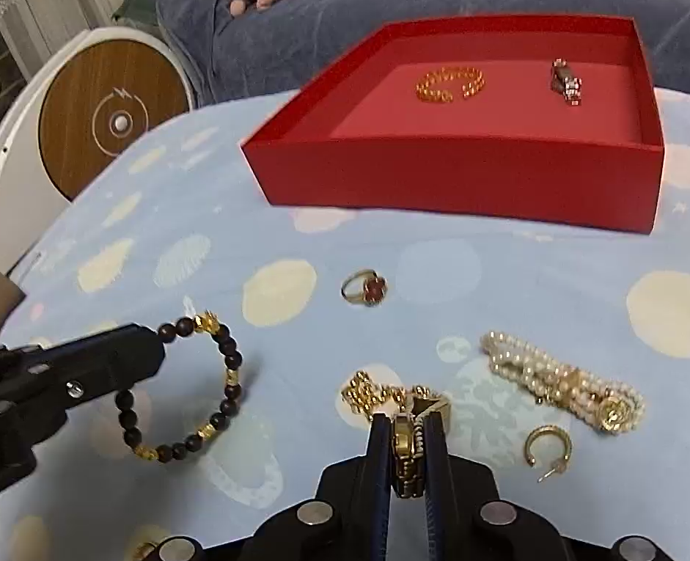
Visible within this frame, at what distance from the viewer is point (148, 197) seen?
1.328 ft

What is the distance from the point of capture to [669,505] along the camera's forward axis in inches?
4.26

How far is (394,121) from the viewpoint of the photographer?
1.118 feet

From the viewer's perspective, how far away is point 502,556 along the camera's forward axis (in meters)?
0.07

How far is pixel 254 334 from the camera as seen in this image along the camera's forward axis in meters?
0.23

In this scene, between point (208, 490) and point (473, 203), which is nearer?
point (208, 490)

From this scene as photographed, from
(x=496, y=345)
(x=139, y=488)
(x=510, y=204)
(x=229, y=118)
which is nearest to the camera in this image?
(x=496, y=345)

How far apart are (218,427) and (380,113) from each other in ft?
0.91

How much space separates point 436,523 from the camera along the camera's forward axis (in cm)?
7.7

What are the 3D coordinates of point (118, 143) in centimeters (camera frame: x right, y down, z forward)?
(-57.7, -34.6, 99.9)

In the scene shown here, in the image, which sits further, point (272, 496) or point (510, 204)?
point (510, 204)

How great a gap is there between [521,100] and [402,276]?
0.20m

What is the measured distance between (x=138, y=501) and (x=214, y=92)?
116.9 centimetres

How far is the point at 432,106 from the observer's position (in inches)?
13.42

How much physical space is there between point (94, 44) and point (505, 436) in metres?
1.18

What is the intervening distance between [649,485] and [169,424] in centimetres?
21.3

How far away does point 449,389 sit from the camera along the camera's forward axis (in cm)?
17.2

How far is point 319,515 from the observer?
0.08 meters

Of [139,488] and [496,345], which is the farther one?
[139,488]

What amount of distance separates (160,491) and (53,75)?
41.11 inches

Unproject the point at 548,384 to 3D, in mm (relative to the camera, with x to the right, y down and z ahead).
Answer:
(73, 38, 149)

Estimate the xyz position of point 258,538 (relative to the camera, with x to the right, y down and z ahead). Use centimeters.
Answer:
(-1.7, 4.5, 7.0)

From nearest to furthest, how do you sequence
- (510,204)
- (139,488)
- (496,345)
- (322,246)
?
(496,345) → (139,488) → (510,204) → (322,246)
